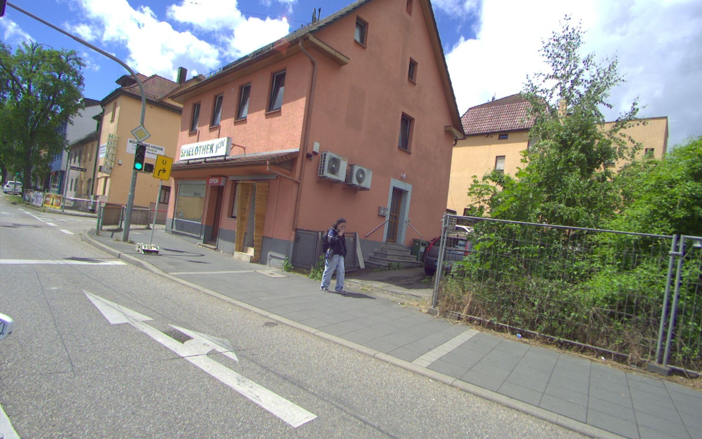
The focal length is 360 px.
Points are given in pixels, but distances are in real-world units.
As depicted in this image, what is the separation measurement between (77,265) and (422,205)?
38.8 ft

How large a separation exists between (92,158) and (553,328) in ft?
119

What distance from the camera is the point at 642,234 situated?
17.8 ft

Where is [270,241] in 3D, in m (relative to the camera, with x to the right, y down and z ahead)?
(-2.54, 0.35, 11.22)

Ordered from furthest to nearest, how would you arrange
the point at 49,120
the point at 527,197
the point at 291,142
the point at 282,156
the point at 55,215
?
the point at 49,120, the point at 55,215, the point at 291,142, the point at 282,156, the point at 527,197

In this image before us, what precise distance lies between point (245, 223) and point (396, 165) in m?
6.03

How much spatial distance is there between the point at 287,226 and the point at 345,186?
245cm

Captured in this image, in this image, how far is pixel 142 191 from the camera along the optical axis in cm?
2661

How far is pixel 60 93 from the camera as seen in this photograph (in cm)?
3052

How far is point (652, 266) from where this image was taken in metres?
5.87

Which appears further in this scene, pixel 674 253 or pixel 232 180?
pixel 232 180

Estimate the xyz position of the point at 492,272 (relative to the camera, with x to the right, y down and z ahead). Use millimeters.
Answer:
(2650, 780, 6822)

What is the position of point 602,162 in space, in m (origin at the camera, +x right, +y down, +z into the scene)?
(5.67, -1.45, 8.19)

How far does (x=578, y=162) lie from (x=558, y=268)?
2.31 metres

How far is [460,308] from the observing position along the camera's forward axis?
276 inches

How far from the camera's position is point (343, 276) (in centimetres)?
815

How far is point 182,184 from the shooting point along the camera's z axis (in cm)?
1670

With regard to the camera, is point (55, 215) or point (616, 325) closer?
point (616, 325)

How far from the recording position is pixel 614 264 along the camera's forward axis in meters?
7.14

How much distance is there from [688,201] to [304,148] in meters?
8.53

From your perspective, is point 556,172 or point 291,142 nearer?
point 556,172

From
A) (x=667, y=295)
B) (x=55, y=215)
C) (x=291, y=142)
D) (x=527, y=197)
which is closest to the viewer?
(x=667, y=295)

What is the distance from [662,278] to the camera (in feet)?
19.0
